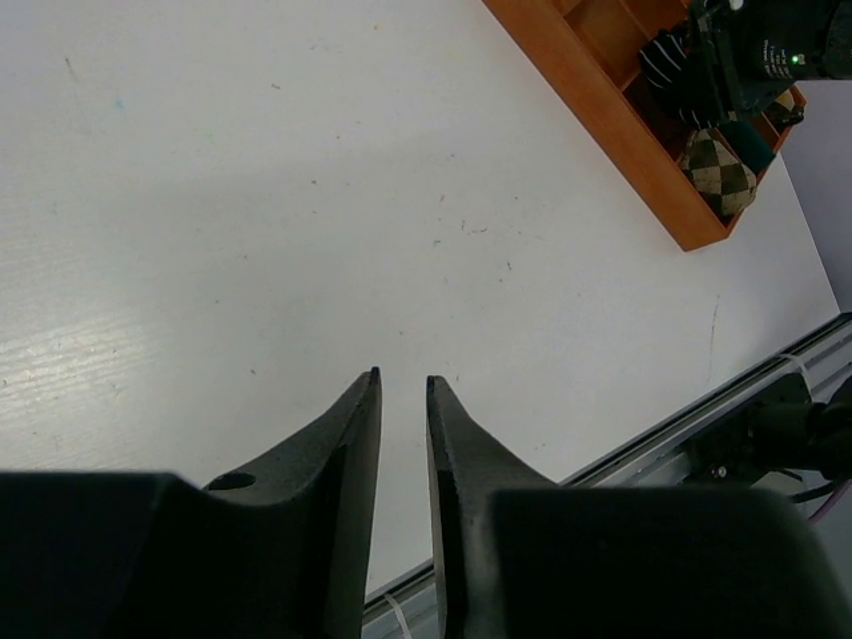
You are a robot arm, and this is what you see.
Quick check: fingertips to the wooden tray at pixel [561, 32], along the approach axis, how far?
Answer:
40.5 cm
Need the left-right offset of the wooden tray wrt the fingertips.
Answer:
12.1 cm to the right
